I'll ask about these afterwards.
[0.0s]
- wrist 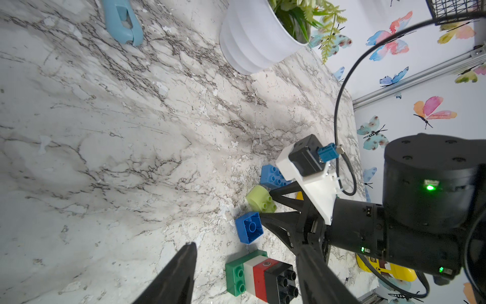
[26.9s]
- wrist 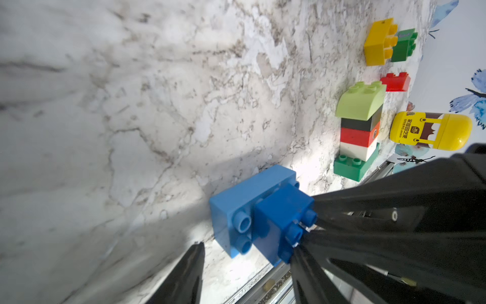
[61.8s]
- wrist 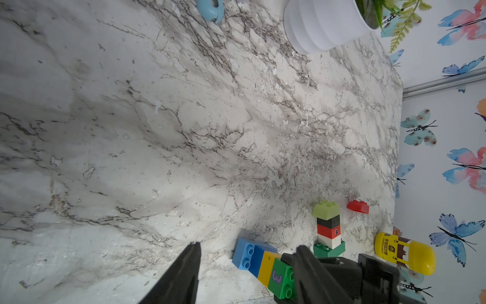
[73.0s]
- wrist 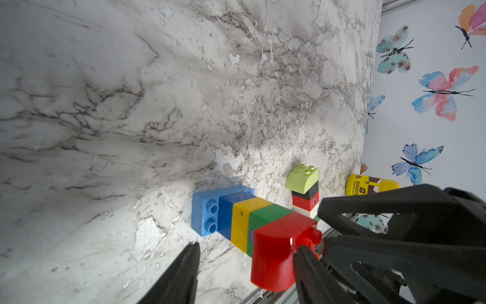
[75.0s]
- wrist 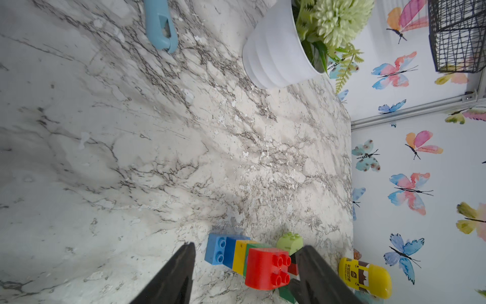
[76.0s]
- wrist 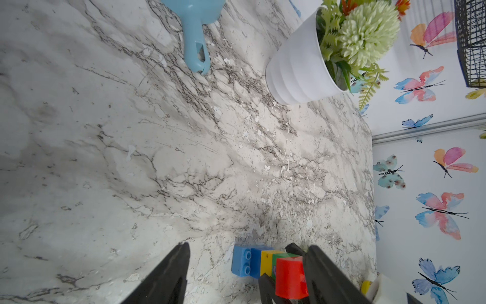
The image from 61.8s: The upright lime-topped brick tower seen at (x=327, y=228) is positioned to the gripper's right.
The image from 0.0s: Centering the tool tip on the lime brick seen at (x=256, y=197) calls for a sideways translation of 18 millimetres to the right.
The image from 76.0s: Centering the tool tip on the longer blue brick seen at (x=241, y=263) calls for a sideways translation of 5 millimetres to the left.
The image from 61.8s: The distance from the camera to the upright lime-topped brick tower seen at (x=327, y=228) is 338 millimetres.
